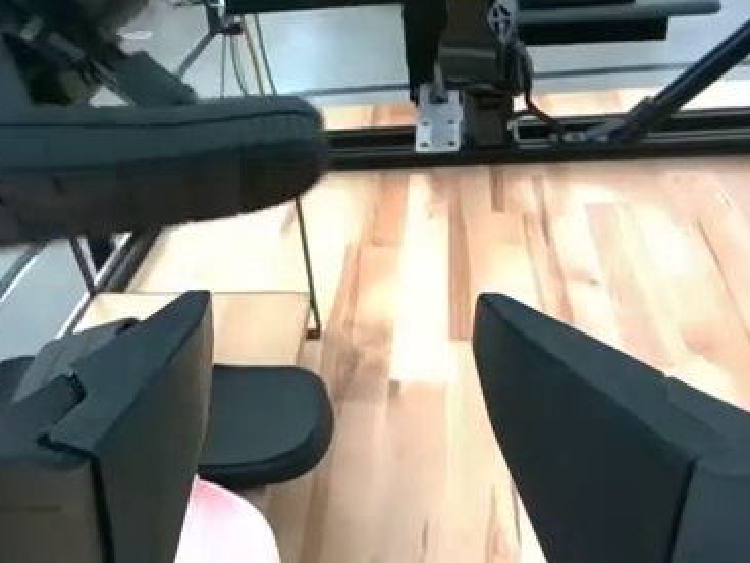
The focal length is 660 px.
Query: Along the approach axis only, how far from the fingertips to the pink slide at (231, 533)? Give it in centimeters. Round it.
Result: 18
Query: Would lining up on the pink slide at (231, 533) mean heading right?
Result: No.
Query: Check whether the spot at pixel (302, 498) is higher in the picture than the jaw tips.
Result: No.
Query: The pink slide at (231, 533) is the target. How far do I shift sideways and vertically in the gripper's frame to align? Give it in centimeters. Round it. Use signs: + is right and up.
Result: (-4, -23)
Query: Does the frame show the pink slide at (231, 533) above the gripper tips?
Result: No.
